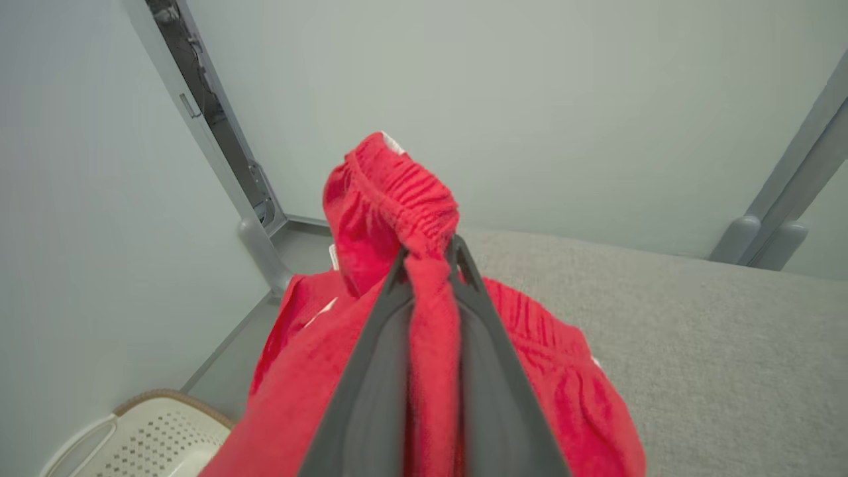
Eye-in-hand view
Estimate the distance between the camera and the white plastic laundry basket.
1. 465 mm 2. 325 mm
1

